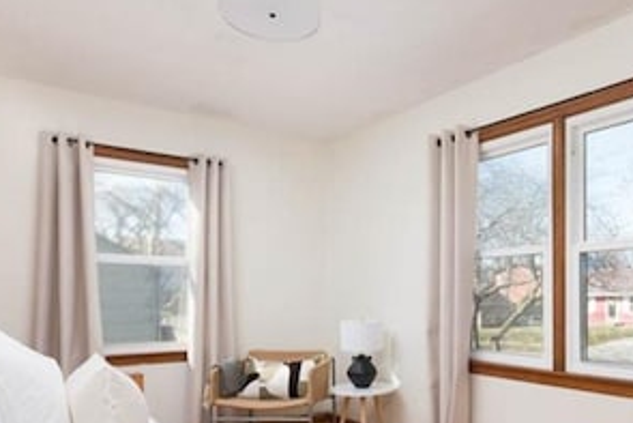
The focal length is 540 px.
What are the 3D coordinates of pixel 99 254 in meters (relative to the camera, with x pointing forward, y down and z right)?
(4.12, 0.35, -1.44)

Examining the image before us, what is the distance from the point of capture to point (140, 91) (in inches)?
159

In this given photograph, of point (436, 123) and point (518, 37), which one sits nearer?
point (518, 37)

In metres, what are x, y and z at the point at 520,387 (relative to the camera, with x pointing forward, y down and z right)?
(2.87, 1.03, 1.20)

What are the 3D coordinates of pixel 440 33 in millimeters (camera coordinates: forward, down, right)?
(2894, -899, 681)

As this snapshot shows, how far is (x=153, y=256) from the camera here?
169 inches

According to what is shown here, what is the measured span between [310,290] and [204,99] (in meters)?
1.71

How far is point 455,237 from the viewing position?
129 inches

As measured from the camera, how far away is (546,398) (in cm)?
270

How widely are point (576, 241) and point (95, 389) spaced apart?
2331 millimetres

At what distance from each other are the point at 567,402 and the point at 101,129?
3527 mm

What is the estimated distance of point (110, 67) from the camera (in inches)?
144

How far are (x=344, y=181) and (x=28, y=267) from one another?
2.32m

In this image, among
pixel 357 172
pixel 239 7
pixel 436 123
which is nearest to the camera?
pixel 239 7

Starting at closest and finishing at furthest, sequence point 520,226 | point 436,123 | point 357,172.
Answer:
point 520,226
point 436,123
point 357,172

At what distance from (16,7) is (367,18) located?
1.65 metres

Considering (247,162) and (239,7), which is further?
(247,162)

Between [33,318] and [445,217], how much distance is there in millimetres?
2721

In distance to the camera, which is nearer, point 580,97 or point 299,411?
point 580,97

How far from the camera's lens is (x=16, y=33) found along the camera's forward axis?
3.32 metres

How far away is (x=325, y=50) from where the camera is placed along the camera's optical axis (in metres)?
3.19

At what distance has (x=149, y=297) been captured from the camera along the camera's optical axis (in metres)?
4.26

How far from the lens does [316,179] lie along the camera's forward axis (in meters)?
4.90
